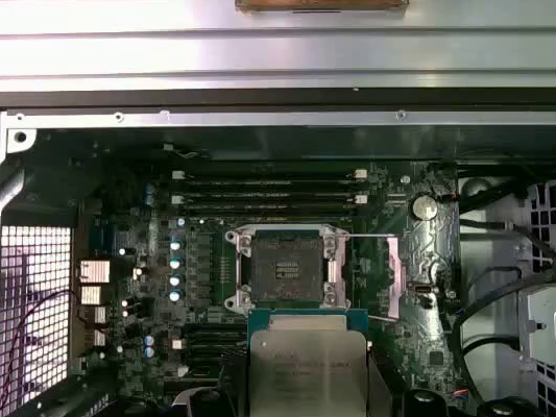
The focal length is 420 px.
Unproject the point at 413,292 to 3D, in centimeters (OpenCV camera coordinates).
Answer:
(11.1, 6.9, 33.9)

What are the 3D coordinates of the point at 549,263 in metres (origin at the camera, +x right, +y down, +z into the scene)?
(0.213, 0.043, 0.321)

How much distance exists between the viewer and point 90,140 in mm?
271

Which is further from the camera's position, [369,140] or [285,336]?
[369,140]

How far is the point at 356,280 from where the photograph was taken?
0.34 m

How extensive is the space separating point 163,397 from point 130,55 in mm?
297

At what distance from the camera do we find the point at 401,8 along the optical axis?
1.206ft

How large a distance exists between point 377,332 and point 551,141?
7.48 inches

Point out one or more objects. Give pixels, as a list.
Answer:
- cpu cover (396,276)

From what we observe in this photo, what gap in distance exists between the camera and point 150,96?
0.20 meters

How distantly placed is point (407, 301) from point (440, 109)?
190 millimetres

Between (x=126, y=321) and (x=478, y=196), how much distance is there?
314mm

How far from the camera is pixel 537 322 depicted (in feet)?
0.84

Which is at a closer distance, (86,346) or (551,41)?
(86,346)

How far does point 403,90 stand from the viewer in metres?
0.20

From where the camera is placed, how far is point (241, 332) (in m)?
0.34

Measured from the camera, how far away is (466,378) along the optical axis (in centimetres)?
32.5

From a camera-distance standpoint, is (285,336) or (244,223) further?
(244,223)
